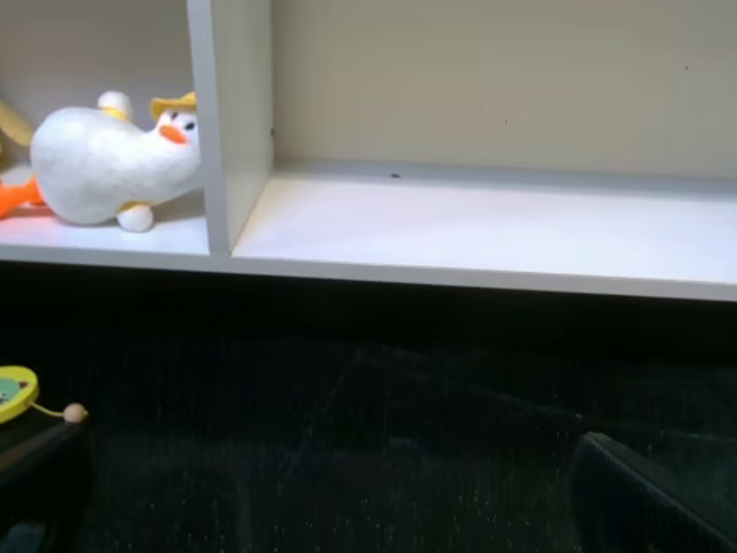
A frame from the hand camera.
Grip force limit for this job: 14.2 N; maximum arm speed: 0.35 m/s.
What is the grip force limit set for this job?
14.2 N

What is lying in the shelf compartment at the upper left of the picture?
It is a white plush bird toy, like a duck or goose, with an orange beak and a yellow hat.

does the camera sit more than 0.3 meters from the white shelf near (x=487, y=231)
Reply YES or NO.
YES.

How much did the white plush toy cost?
I can't tell its price from the photo.

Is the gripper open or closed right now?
It looks open.

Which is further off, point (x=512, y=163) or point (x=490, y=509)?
Point (x=512, y=163).

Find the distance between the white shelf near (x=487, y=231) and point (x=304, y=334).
0.157 meters.

